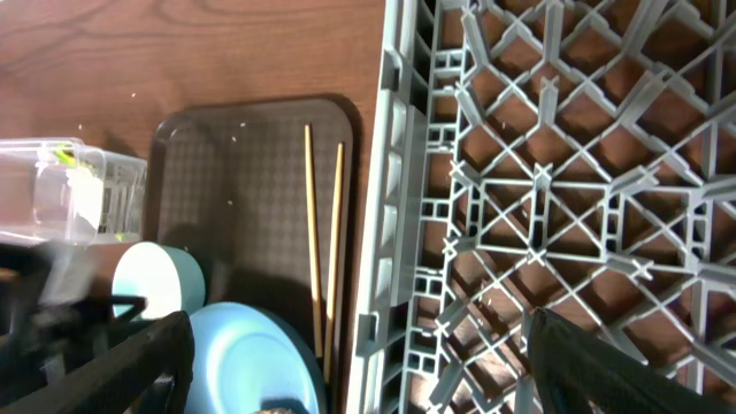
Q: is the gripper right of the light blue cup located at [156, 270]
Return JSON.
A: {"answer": true}
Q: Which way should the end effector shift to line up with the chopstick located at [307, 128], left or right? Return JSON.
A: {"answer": "left"}
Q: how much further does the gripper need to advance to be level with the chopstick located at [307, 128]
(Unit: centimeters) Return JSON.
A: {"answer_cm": 32.1}
